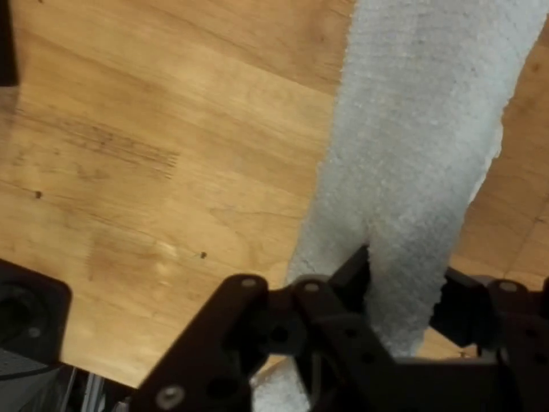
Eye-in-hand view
<question>Between the white cloth @ (420,115) and the surface at (239,242), which is further from where the shot was taken?</question>
<answer>The surface at (239,242).</answer>
<question>whether the surface at (430,239) is farther from the viewer than the surface at (200,246)</question>
<answer>No.</answer>
<question>need distance the surface at (32,67) to the white cloth @ (420,115)
I need it in m.</question>
<answer>Approximately 0.303 metres.</answer>
<question>Does the surface at (160,205) sit beyond the 0.5 metres mark from the camera?</question>
<answer>No.</answer>
<question>What distance separates the surface at (410,78) from the camera in m?</question>
<answer>Approximately 0.131 metres.</answer>
<question>What is the distance between the camera and the surface at (456,149) in m?</question>
<answer>Approximately 0.122 metres.</answer>
